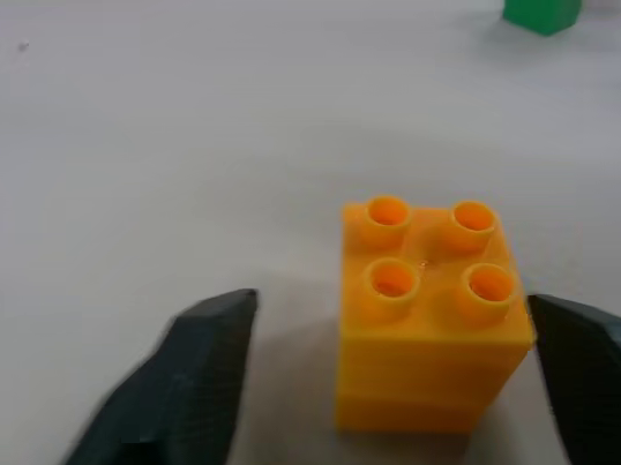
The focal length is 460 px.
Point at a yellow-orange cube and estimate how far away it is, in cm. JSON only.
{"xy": [431, 319], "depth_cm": 7.9}
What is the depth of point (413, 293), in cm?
7.6
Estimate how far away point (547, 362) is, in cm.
9.0
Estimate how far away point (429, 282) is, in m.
0.084
